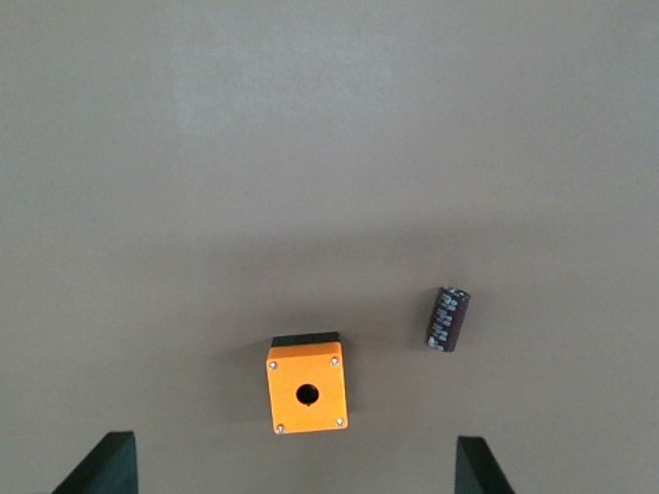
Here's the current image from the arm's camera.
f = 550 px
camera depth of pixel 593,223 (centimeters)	55
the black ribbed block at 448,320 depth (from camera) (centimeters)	54
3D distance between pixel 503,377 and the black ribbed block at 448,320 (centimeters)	10
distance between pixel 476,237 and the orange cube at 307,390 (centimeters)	23
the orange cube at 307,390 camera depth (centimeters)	53
